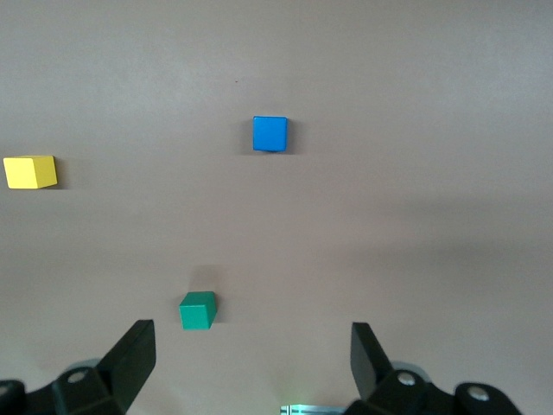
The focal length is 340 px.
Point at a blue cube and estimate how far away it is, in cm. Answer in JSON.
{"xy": [270, 134], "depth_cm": 49.8}
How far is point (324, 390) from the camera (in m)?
0.66
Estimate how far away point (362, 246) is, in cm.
58.3
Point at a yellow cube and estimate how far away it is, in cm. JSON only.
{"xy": [30, 171], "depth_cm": 53.1}
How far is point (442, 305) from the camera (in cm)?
60.1
